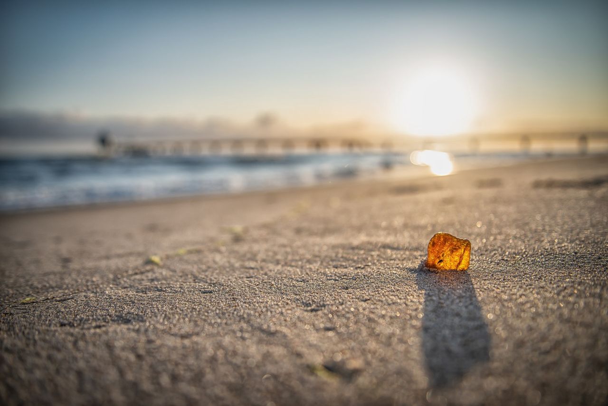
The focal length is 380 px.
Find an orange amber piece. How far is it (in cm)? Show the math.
Location: (448, 252)
Endpoints: (429, 251), (470, 254)
Size in pixels = √((470 - 429)² + (254 - 251)²) = 41 px
Real size ≈ 2.0 cm
Distance = focal length · real size / size in pixels = 380 · 2.0 / 41 = 18.5 cm
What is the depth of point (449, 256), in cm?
18.5
